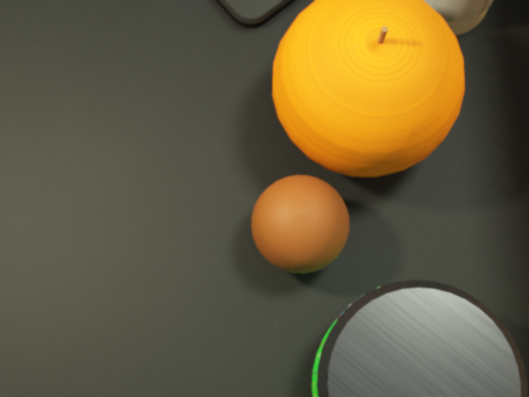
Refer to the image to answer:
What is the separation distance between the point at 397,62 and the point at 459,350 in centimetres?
11.8

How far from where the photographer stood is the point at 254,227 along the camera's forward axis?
333 mm

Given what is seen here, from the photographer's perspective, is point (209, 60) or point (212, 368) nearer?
point (212, 368)

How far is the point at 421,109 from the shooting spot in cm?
30.7

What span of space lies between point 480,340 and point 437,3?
0.157 metres

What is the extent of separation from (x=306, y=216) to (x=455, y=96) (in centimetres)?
7.8

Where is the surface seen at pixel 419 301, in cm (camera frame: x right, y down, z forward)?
(6.3, 4.2, 31.8)

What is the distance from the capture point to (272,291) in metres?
0.353

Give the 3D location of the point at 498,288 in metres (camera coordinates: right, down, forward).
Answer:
(0.107, 0.041, 0.355)

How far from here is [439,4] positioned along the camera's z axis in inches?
14.31

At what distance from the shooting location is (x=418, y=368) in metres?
0.311

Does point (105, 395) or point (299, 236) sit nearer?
point (299, 236)

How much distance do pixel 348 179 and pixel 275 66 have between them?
6.9 centimetres

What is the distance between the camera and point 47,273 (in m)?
0.354

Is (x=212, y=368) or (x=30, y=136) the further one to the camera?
(x=30, y=136)

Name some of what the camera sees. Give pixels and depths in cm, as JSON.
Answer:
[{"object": "ball", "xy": [300, 224], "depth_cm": 31.9}]

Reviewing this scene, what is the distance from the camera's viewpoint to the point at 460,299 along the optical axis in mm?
318

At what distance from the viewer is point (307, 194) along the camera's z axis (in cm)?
32.3
